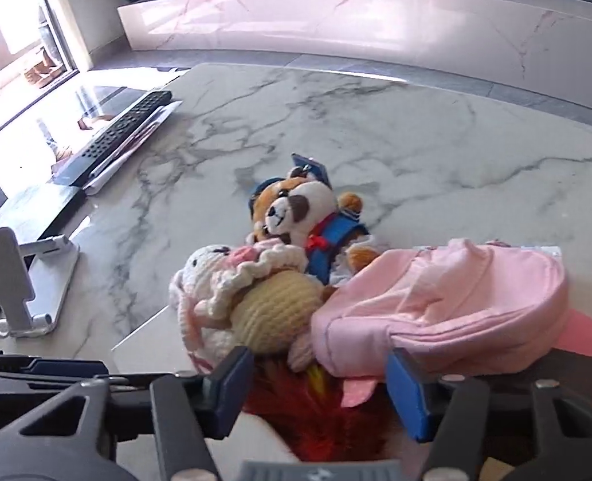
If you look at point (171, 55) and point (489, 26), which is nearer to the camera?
point (489, 26)

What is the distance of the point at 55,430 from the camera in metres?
0.07

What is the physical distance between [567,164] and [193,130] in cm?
43.1

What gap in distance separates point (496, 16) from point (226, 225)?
1205 mm

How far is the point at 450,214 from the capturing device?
13.43 inches

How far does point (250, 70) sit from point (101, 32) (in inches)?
86.58

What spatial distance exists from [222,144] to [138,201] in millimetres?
117

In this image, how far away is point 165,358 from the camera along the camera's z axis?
10.18 inches

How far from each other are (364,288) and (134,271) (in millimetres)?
227

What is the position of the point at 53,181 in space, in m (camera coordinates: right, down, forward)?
(-0.310, -0.077, 0.484)

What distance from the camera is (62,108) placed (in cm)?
192.4

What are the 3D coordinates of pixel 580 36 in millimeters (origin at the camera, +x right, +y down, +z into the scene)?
(835, -623, 967)

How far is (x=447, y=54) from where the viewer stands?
1.31 metres

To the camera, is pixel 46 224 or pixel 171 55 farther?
pixel 171 55

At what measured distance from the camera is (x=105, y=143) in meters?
0.52

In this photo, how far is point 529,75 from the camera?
3.830 ft

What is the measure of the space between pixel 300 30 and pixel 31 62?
211.4 cm

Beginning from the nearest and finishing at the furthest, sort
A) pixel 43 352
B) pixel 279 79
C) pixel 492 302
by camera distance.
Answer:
pixel 492 302, pixel 43 352, pixel 279 79

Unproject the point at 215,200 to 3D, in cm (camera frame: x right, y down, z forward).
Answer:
(-7.8, -3.9, 41.1)

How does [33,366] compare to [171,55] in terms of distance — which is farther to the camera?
[171,55]

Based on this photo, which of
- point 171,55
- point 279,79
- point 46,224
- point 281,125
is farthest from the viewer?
point 171,55

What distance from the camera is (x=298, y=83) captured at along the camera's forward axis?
0.56 m

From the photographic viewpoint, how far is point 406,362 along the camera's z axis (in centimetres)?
11.4
